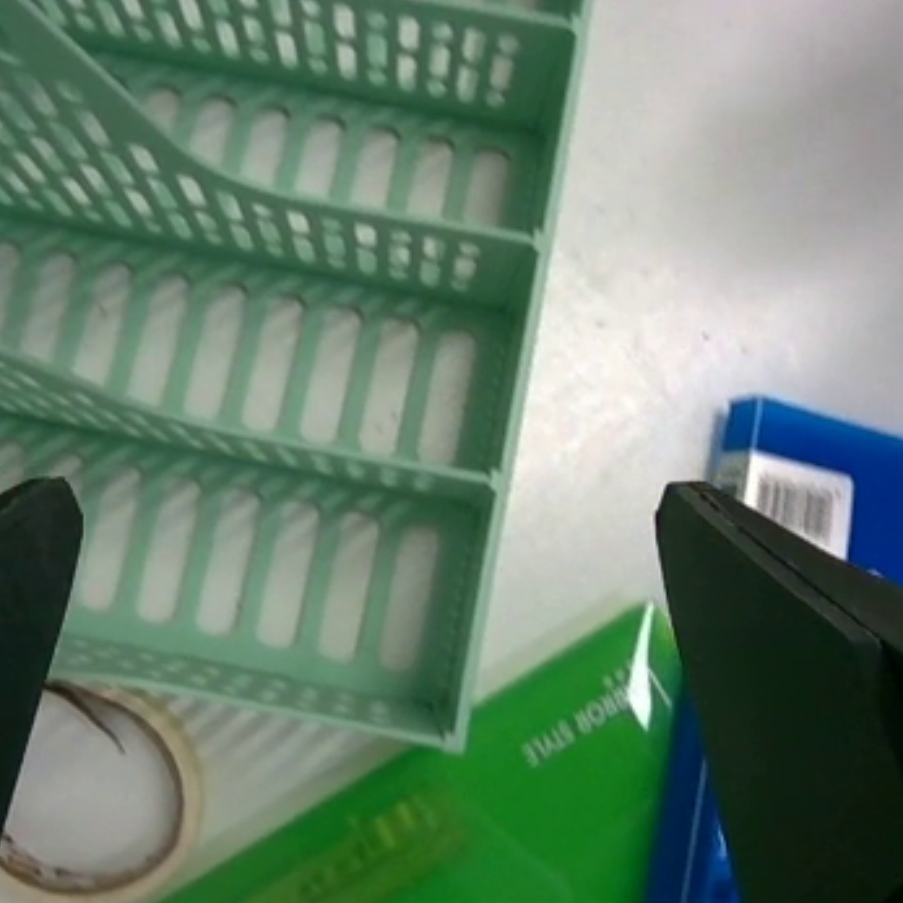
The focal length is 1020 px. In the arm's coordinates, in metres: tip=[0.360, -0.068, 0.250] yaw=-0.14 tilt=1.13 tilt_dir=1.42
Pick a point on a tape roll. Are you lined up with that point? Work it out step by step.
Tape roll: at (97, 797)
Where the gripper would land if it went straight down: (380, 587)
Gap right in the image ≈ -0.104 m
Gap up in the image ≈ -0.076 m
Image right, in the arm's axes = (cos(yaw), sin(yaw)) = (cos(-0.14), sin(-0.14)) = (0.990, -0.140)
Image up, in the arm's axes = (-sin(yaw), cos(yaw)) = (0.140, 0.990)
Move = gap right * image right + gap up * image up = -0.104 * (0.990, -0.140) + (-0.076) * (0.140, 0.990) = (-0.114, -0.061) m
Target = tip + move = (0.360, -0.068) + (-0.114, -0.061) = (0.246, -0.129) m
Distance to move = sqrt((-0.114)^2 + (-0.061)^2) = 0.129 m
Lined up (within 0.02 m)? 0.129 >= 0.02, so no
